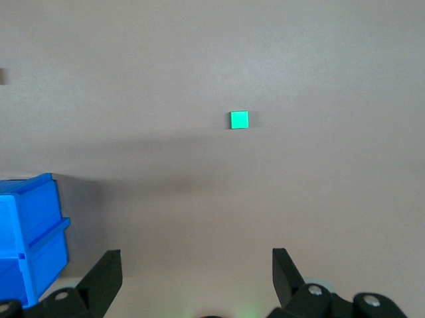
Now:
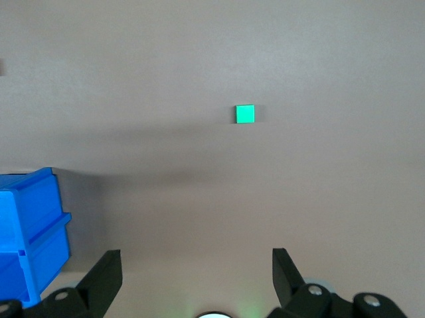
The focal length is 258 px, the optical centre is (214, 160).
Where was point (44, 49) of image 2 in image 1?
[47, 59]
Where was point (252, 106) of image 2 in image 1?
[246, 112]
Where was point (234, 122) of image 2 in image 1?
[229, 128]
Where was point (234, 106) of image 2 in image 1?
[229, 112]
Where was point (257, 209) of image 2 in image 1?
[252, 212]
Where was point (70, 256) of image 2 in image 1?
[68, 261]
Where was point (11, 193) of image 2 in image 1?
[12, 197]
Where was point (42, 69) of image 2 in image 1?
[44, 78]
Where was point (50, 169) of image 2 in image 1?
[50, 174]
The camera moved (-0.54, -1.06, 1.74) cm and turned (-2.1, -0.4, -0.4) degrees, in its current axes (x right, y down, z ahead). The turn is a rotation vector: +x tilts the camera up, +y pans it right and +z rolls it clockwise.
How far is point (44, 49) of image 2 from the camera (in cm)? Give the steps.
Same point in image 1: (47, 59)
Lens distortion: small
With the camera's turn undone = (47, 59) rotated by (2.1, 0.4, 0.4) degrees = (48, 47)
Disparity in x = 48 - 44 = 4 px, too small to triangulate
Estimated depth ≈ 52.3 cm
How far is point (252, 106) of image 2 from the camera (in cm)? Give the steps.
Same point in image 1: (246, 112)
Lens distortion: small
With the camera's turn undone = (246, 112) rotated by (2.1, 0.4, 0.4) degrees = (248, 102)
Disparity in x = 248 - 252 = -4 px, too small to triangulate
Estimated depth ≈ 51.7 cm
